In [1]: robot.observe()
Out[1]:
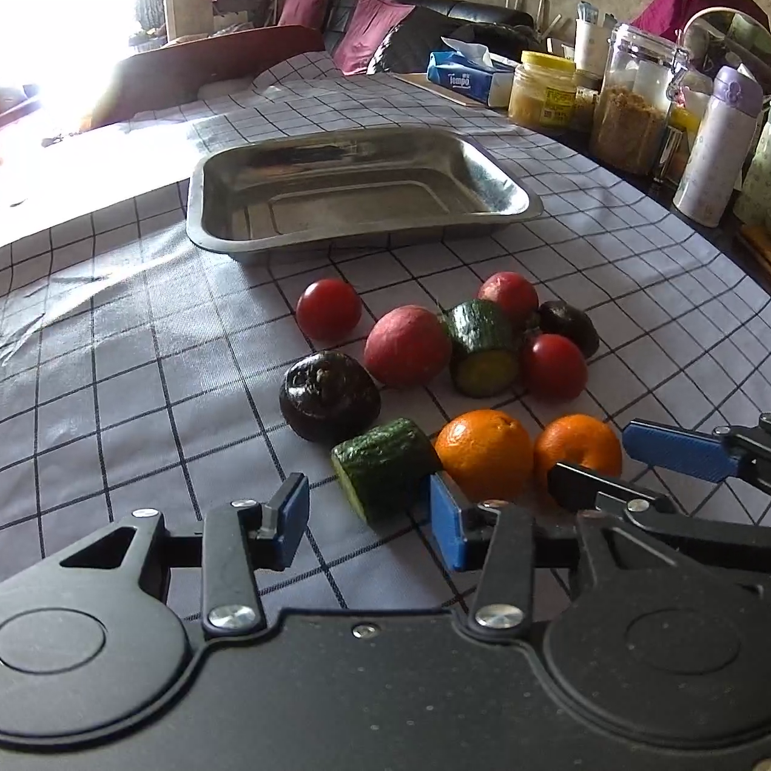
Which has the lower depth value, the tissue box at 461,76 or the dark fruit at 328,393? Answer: The dark fruit
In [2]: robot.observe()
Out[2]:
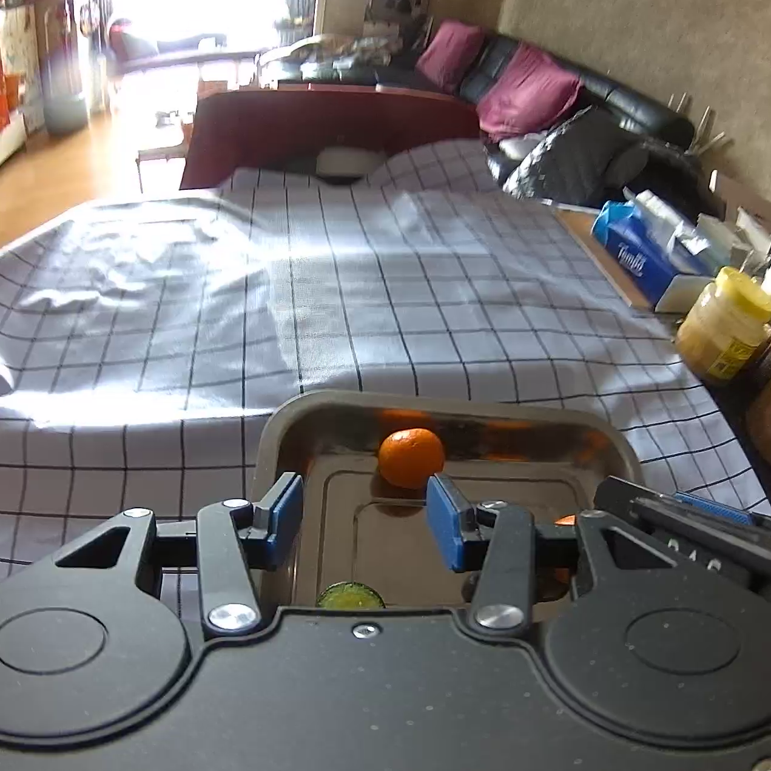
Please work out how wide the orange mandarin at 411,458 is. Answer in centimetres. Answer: 4.1 centimeters
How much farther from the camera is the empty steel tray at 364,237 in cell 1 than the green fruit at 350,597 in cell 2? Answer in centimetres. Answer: 8.0 centimeters
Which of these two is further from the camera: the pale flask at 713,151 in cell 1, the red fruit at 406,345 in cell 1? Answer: The pale flask
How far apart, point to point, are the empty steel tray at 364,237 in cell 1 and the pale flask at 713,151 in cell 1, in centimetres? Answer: 40.5 centimeters
